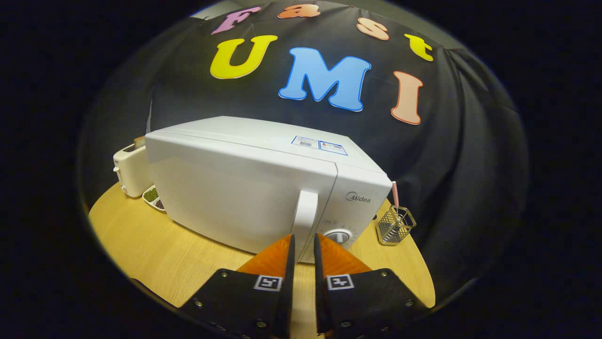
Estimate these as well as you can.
In this photo, of the dial @ column 339, row 236 and the white microwave @ column 244, row 188, the one closer to the camera is the white microwave.
Relative to the camera, point column 343, row 256 sits at a depth of 9.8 cm.
The distance between the lens and point column 367, row 224 is 18.7 cm.
The direct distance between the dial @ column 339, row 236 and the white microwave @ column 244, row 188 works out to 14.1 cm.
The distance between the camera and point column 216, row 126 comes out to 23.6 cm.
